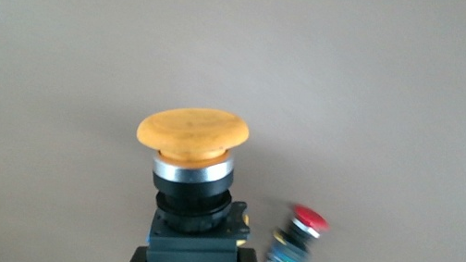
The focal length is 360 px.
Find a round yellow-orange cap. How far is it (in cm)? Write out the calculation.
Position in the image: (189, 135)
Opposite edges: (137, 135), (248, 135)
Size in pixels = 248 − 137 = 111 px
Real size ≈ 3.9 cm
Distance from the camera = focal length × real size ÷ size in pixels = 360 × 3.9 ÷ 111 = 12.6 cm
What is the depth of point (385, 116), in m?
0.394
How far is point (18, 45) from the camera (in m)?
0.414
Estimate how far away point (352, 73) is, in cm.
39.2
